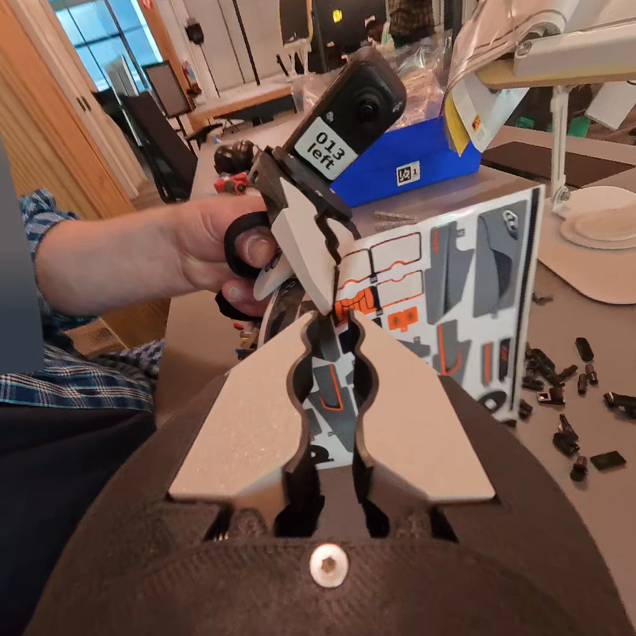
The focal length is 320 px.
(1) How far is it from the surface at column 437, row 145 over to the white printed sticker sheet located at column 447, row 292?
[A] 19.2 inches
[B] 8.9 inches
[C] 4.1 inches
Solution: A
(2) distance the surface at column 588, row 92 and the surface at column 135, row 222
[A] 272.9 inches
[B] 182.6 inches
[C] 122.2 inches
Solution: C
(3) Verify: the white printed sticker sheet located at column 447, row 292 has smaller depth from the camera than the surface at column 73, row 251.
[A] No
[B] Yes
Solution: B
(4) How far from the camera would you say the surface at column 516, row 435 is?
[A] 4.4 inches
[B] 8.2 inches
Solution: B
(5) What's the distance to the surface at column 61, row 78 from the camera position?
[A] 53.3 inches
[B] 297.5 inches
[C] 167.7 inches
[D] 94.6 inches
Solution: C
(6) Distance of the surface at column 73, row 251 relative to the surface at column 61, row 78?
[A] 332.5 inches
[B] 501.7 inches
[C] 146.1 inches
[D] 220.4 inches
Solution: D
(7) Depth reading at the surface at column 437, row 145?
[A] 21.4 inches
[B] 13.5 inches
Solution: A
